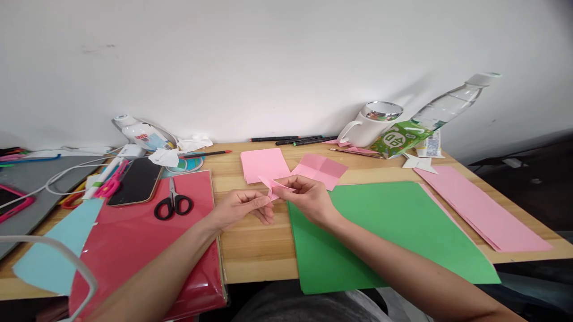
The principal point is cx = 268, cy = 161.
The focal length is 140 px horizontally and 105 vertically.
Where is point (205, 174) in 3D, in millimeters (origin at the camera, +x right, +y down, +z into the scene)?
(-150, 40, 341)

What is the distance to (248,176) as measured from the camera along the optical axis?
333 mm

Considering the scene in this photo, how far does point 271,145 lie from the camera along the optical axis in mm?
424

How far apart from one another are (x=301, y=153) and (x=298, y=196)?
215mm

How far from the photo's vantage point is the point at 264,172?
339 mm

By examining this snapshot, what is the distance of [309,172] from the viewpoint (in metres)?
0.351

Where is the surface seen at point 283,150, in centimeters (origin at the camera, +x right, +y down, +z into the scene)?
(4.6, -4.7, 40.9)

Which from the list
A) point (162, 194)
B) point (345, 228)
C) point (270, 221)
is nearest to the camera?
point (345, 228)

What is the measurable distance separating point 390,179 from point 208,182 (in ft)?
1.386

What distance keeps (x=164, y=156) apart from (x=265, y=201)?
0.303 metres

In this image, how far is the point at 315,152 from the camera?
0.399 meters

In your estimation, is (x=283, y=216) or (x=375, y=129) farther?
(x=375, y=129)

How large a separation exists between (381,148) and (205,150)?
48.4 centimetres

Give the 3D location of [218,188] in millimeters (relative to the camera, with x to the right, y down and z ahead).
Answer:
(-113, 81, 328)

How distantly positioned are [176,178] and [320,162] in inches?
13.54

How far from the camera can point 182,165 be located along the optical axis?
1.218 ft

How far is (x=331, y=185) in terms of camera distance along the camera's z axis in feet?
1.041

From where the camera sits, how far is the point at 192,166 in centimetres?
37.1

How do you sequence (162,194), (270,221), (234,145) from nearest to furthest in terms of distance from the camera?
(270,221) → (162,194) → (234,145)

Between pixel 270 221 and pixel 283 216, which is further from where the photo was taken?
pixel 283 216

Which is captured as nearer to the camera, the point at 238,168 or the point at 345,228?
the point at 345,228

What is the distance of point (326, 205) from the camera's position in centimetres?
20.2

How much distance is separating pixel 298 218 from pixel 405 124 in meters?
0.362
